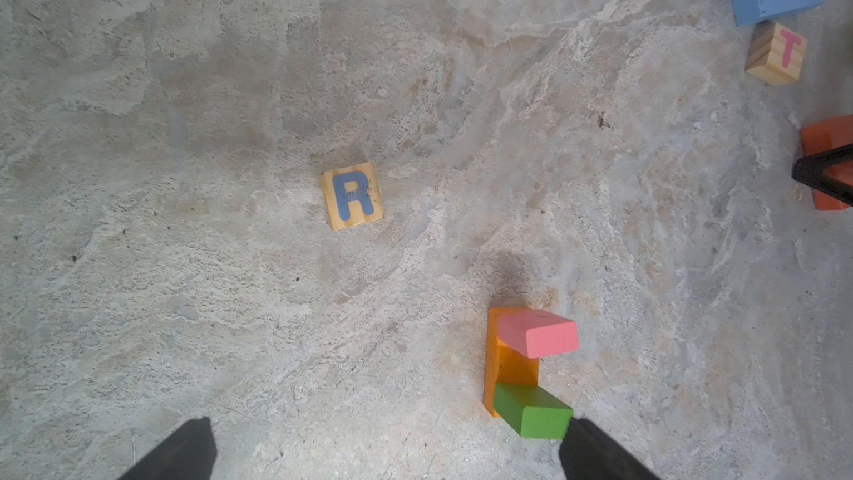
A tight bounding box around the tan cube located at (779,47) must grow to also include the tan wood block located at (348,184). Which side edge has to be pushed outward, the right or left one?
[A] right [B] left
B
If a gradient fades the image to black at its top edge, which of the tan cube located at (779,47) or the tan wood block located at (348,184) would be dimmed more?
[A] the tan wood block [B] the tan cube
B
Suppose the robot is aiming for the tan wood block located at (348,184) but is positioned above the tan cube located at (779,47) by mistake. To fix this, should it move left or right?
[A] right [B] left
B
